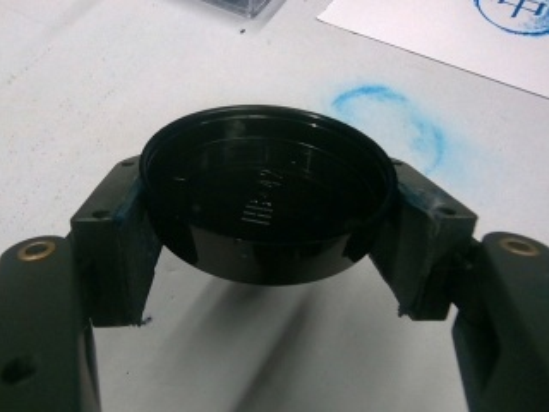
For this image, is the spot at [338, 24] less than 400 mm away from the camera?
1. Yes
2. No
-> 1.
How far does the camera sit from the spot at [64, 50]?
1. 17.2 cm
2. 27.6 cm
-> 1.
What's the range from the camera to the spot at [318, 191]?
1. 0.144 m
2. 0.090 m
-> 2.
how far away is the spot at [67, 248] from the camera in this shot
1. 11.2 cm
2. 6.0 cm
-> 2.
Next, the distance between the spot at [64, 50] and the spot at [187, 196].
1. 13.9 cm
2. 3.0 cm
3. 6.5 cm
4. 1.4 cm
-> 1.
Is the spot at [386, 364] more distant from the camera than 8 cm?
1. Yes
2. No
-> 1.
